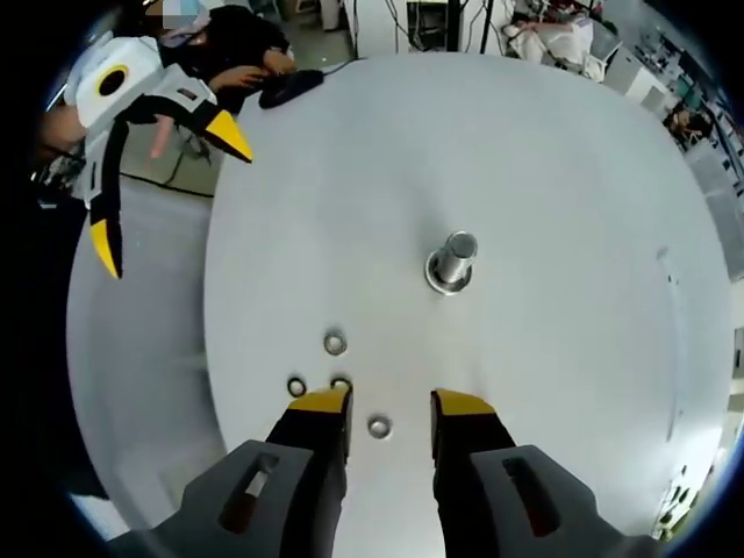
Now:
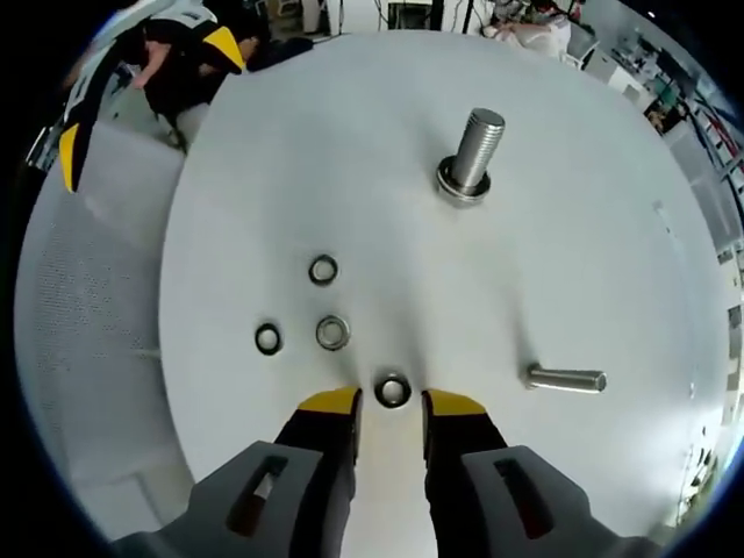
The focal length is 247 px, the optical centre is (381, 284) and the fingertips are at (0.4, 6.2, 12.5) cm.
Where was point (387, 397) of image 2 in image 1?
[376, 430]
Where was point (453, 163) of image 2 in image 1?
[438, 266]
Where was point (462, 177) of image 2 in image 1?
[445, 277]
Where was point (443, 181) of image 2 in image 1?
[431, 279]
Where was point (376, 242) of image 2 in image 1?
[374, 325]
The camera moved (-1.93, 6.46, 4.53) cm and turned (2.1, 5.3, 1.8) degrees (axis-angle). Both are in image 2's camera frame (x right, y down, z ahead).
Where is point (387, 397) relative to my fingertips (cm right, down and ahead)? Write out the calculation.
Same point in image 1: (376, 430)
Lens distortion: too large to triangulate
Depth: about 12.1 cm
Right of the camera: about 0.3 cm
Down from the camera: about 6.0 cm
From the fingertips = (right, down, depth) - fingertips = (0.3, 6.0, 12.1) - (0.4, 6.2, 12.5) = (-0.1, -0.2, -0.4) cm
Would closing now pinch that exact spot? yes
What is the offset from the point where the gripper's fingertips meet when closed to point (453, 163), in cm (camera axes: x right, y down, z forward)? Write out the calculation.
Same point in image 1: (438, 266)
Lens distortion: too large to triangulate
Depth: about 13.2 cm
Right of the camera: about 4.4 cm
Down from the camera: about -7.3 cm
From the fingertips = (right, down, depth) - fingertips = (4.4, -7.3, 13.2) - (0.4, 6.2, 12.5) = (4.0, -13.5, 0.7) cm
Would closing now pinch that exact spot? no
